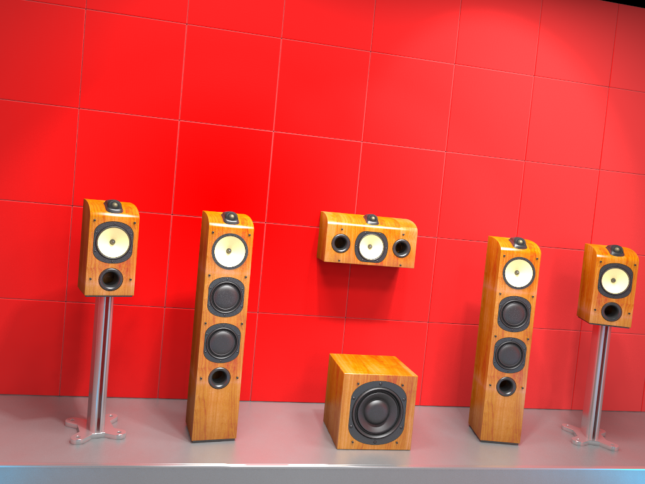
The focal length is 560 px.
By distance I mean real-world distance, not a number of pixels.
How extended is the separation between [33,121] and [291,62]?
4.45ft

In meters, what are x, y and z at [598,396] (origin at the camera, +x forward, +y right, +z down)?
(2.95, 1.46, 0.82)

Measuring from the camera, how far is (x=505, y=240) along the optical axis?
9.40 ft

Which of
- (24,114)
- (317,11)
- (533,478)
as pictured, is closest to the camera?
(533,478)

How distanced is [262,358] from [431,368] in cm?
100

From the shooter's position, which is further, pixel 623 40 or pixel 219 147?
pixel 623 40

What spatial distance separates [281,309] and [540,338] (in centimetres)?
161

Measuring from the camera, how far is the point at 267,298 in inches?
122

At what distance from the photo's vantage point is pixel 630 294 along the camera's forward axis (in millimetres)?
2855

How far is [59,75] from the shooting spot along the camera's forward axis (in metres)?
2.83

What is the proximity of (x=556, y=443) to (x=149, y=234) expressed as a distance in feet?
7.87

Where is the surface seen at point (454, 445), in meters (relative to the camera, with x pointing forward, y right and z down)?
(2.77, 0.65, 1.01)

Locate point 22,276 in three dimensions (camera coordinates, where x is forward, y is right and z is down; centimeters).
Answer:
(286, -153, 18)

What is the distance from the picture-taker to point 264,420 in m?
2.86

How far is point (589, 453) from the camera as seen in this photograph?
2819 millimetres

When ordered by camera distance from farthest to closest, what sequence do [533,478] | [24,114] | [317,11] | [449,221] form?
1. [449,221]
2. [317,11]
3. [24,114]
4. [533,478]

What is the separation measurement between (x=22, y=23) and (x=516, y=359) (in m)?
2.98

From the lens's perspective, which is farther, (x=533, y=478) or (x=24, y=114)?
(x=24, y=114)

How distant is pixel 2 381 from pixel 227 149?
167 cm

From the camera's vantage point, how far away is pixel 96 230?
237 cm

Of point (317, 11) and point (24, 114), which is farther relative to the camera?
point (317, 11)

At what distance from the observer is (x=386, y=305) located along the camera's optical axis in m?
3.22

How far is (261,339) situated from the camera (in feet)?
10.2
